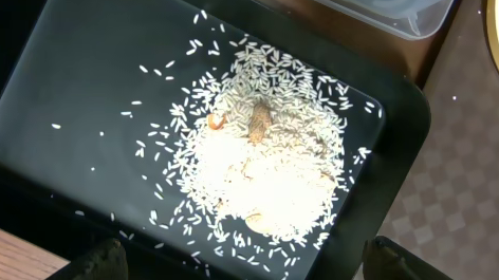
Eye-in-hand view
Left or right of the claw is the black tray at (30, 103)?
left
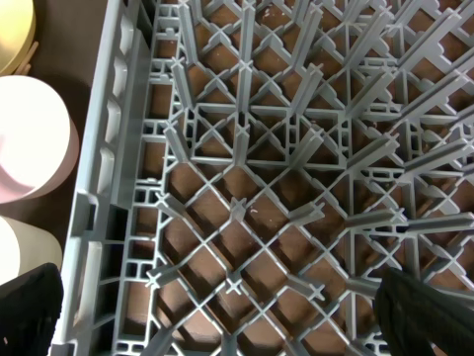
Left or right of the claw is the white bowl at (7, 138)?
left
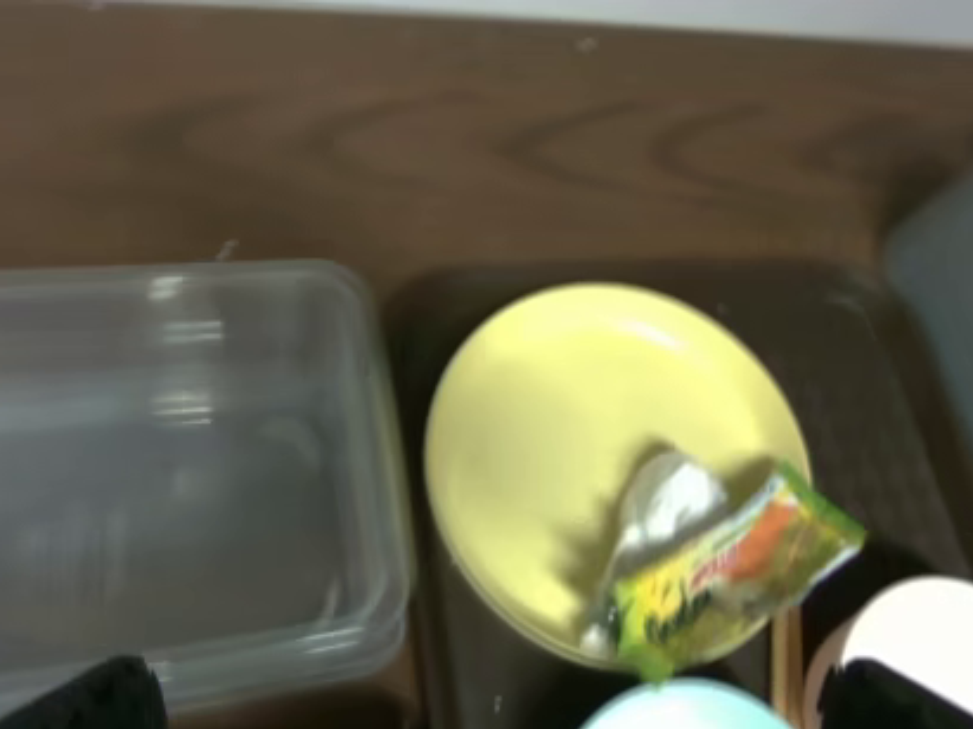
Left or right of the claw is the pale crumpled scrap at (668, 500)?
right
